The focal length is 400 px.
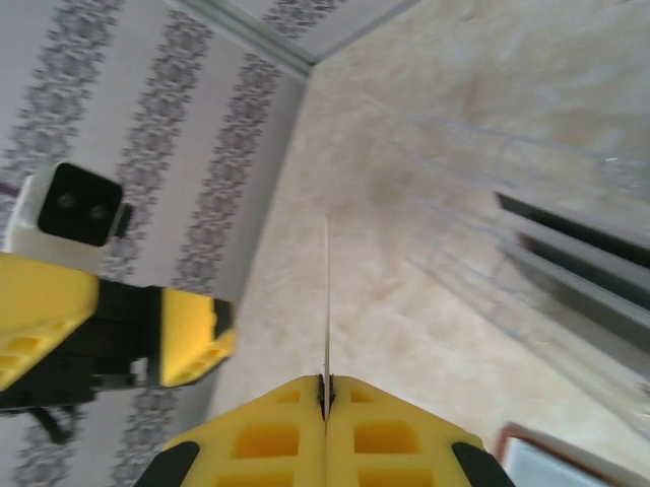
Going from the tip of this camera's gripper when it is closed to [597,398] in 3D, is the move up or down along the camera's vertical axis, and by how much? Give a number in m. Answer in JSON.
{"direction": "down", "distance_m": 0.048}

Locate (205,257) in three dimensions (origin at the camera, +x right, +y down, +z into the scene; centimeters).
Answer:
(-21.0, 1.6, 70.2)

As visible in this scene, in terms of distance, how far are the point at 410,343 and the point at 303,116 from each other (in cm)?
46.7

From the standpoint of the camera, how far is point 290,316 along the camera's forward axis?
0.52 metres

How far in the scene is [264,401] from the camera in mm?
77

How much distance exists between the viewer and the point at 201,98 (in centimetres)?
67.4

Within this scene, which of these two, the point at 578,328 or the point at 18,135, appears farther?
the point at 18,135

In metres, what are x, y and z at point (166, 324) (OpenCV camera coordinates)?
(-0.096, 0.046, 0.239)

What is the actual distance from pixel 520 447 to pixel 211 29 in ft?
2.37

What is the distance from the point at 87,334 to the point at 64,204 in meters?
0.07

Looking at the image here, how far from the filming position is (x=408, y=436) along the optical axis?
68mm

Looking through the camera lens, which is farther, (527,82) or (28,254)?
(527,82)

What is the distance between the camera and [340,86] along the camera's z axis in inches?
23.22

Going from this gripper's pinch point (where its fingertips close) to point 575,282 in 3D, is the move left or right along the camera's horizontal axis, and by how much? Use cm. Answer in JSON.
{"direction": "right", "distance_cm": 10.8}

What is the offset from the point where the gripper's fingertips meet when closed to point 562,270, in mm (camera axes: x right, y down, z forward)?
(106, -25, 85)

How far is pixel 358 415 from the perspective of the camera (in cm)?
7.1

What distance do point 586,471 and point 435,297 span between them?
0.15 meters

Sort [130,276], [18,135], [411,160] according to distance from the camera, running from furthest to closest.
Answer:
1. [130,276]
2. [18,135]
3. [411,160]

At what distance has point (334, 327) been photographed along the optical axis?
0.44m

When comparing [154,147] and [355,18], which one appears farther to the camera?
[154,147]

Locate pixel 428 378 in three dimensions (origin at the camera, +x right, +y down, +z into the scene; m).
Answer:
(0.082, 0.104, 0.316)

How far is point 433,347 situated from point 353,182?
9.35 inches

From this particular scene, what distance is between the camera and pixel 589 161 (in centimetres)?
25.9

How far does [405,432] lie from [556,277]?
0.14 meters

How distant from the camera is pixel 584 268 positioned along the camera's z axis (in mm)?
175

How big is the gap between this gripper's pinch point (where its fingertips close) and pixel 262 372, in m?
0.48

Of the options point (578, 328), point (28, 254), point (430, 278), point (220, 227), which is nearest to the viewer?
point (28, 254)
